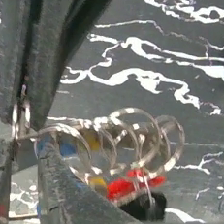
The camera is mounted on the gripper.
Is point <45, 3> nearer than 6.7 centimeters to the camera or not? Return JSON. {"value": false}
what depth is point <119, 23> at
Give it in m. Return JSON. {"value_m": 0.429}
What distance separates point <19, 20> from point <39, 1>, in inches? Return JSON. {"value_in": 0.4}
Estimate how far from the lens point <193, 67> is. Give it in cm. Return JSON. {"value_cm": 40.1}
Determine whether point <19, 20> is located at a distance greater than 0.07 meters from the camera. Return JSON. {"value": true}
